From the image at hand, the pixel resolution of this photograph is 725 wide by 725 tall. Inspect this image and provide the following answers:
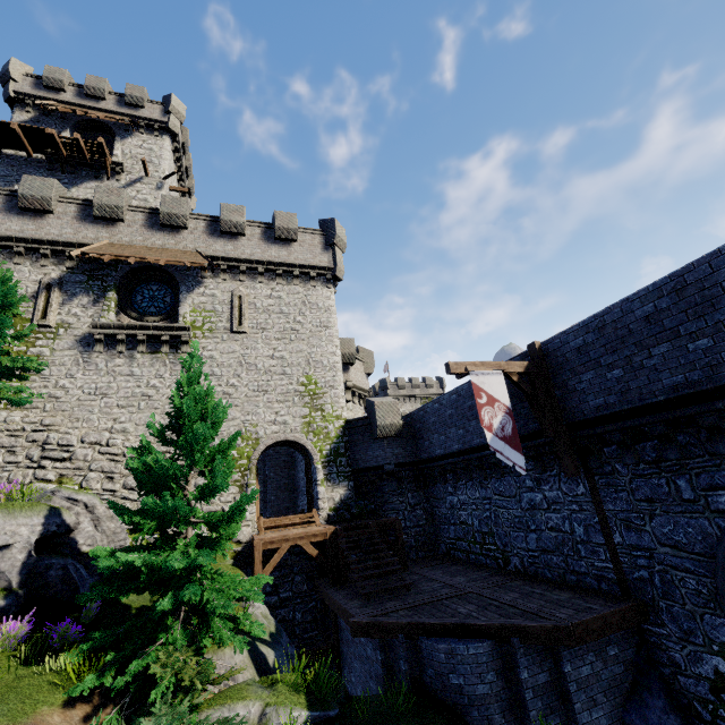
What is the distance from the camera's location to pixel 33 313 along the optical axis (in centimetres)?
1647

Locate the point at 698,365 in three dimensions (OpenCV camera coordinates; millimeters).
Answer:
(6895, 58, 7441)

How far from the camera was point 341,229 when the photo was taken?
23.4 m

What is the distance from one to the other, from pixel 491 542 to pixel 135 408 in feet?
53.3

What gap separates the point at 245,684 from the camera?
25.1 feet

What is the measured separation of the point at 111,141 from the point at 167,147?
4.16 metres

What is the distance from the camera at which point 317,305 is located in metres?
21.4

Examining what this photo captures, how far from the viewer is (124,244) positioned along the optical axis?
1859 centimetres

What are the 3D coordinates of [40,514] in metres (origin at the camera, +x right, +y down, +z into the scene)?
(-8.97, 4.24, 10.09)

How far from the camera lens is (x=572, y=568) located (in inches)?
420

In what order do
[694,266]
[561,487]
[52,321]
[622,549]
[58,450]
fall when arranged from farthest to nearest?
[52,321] → [58,450] → [561,487] → [622,549] → [694,266]

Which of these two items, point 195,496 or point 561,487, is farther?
point 561,487

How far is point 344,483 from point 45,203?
65.9 feet

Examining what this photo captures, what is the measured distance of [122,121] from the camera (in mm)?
27172

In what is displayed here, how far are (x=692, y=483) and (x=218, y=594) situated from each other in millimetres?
10725

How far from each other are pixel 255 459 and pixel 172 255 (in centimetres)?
1128

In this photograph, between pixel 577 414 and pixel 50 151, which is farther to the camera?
pixel 50 151

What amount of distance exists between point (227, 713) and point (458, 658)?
4999 millimetres

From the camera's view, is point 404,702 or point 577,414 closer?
point 404,702

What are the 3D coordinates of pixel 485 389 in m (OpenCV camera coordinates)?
(3.30, 0.72, 9.74)

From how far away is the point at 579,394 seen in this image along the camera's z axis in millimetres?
9992

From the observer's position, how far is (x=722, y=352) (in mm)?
7082

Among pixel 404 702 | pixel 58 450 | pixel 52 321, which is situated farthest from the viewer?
pixel 52 321
